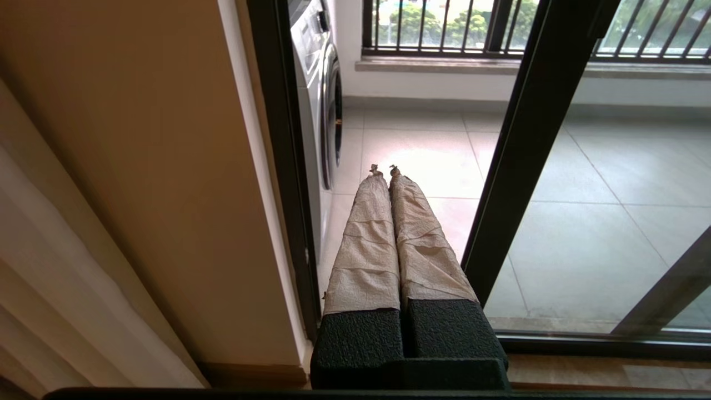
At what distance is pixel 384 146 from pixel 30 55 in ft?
5.290

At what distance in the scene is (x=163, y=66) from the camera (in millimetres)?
479

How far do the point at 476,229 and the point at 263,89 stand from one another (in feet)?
1.684

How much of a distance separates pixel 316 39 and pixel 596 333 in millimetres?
1233

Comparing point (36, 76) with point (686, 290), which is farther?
point (686, 290)

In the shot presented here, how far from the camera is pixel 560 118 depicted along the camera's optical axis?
0.579 m

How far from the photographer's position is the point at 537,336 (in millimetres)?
1082

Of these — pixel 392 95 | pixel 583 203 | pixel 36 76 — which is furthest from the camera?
pixel 392 95

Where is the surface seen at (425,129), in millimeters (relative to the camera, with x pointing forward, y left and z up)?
(2084, -400, 429)

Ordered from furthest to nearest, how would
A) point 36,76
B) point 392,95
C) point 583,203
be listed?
1. point 392,95
2. point 583,203
3. point 36,76

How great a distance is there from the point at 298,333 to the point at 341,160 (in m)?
1.116

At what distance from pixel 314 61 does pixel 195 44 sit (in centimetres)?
59.7

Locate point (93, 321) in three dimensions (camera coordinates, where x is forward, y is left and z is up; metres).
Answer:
(0.713, 0.528, -0.236)

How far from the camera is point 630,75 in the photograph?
0.579m

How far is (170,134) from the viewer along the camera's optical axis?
555mm

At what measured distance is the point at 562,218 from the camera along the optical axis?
802mm

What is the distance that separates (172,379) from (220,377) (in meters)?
0.206

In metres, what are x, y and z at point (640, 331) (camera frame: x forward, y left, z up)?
(1.032, -0.825, -0.370)

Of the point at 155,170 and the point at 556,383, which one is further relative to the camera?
the point at 556,383

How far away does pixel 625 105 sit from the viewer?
2.009ft

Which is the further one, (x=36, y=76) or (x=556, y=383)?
(x=556, y=383)

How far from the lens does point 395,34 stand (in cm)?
236.1

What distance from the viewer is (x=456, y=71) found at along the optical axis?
85.75 inches
